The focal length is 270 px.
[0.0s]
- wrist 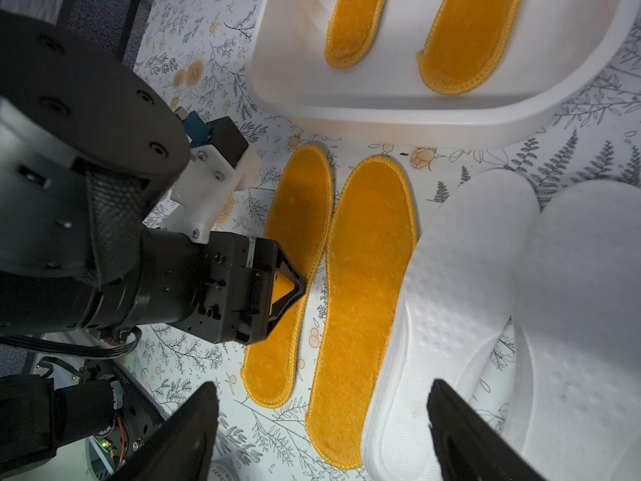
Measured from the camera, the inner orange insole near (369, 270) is 22.5 cm away.
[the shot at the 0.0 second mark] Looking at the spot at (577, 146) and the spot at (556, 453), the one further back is the spot at (577, 146).
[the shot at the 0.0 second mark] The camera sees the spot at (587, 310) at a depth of 15.7 cm.
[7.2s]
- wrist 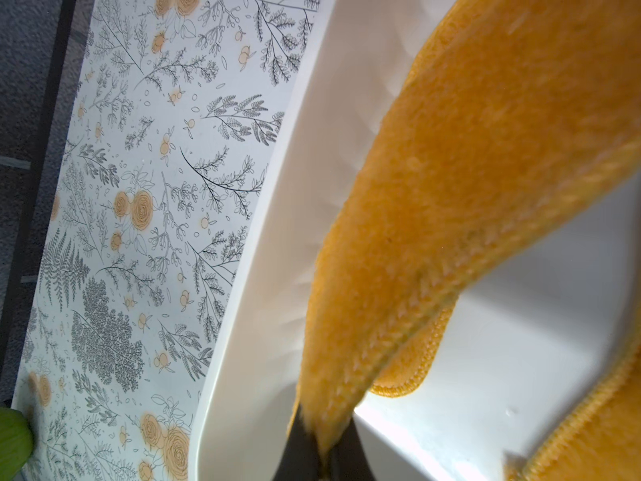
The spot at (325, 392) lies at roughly 6.7 cm from the camera.
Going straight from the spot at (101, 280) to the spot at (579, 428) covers 41.7 cm.
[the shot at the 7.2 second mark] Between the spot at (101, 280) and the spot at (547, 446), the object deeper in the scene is the spot at (101, 280).
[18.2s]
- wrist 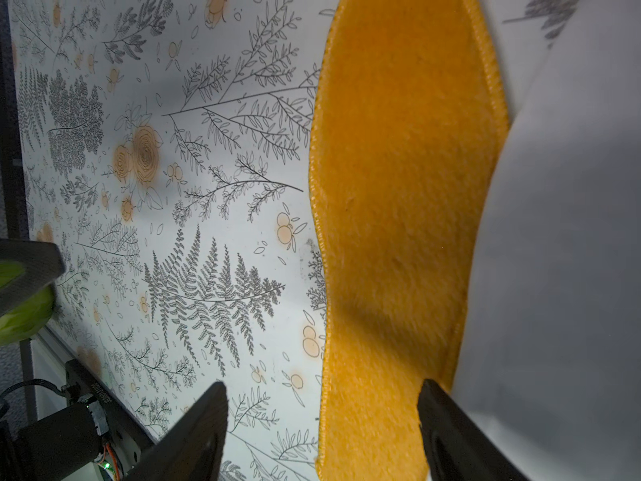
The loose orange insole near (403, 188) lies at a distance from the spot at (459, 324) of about 5.4 cm.
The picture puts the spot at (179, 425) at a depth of 7.4 cm.
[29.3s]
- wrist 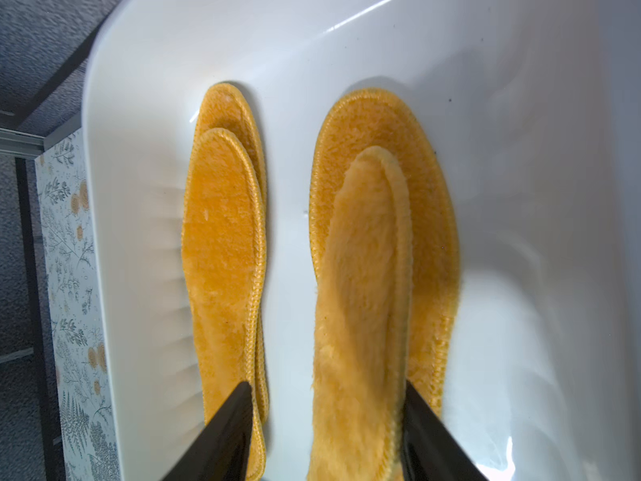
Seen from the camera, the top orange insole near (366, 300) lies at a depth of 9.8 cm.
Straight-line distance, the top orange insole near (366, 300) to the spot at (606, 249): 9.3 cm.
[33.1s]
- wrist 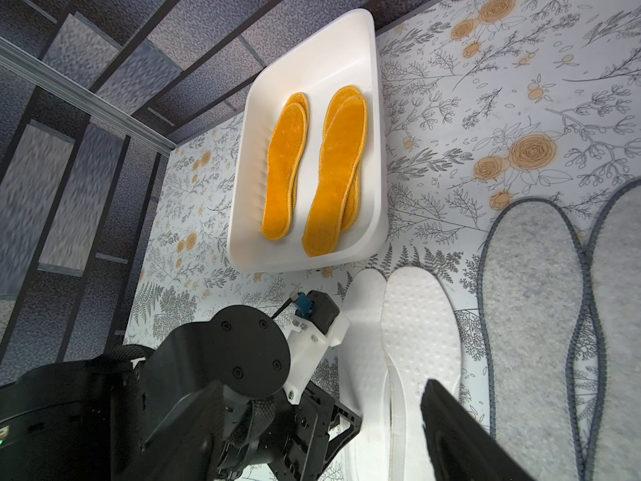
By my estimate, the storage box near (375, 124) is 31.1 cm from the camera.
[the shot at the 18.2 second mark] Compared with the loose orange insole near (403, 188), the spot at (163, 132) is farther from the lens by 9.3 cm.
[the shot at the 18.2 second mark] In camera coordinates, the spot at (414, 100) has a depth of 10.5 cm.
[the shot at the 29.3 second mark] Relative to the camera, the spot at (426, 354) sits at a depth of 12.9 cm.
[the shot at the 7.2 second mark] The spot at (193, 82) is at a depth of 25.3 cm.
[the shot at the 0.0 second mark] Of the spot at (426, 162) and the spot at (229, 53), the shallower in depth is the spot at (426, 162).
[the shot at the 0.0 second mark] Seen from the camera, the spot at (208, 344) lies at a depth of 31.0 cm.
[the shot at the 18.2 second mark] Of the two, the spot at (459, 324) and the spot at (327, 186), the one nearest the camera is the spot at (459, 324).
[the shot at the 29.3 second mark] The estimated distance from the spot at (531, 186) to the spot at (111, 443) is 52.2 cm.
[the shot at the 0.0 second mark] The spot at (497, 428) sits 17.2 cm from the camera.
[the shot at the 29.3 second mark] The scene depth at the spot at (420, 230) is 12.6 cm.
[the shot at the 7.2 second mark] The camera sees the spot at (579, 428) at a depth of 11.2 cm.
